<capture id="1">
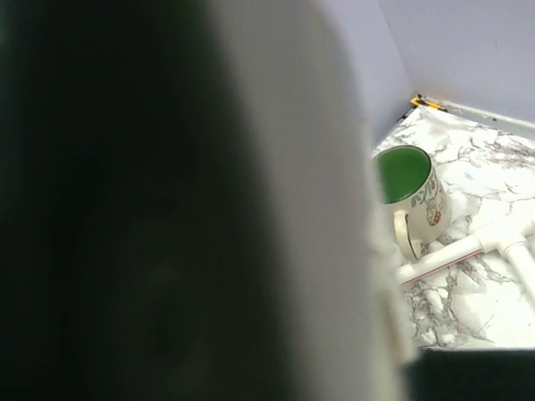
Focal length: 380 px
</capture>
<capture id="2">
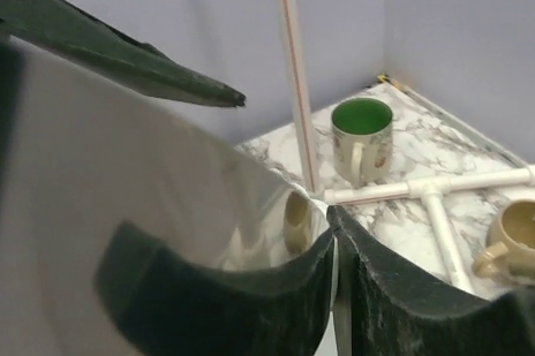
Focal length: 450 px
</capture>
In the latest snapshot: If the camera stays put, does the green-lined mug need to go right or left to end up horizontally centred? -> left
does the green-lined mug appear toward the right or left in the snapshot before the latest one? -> right
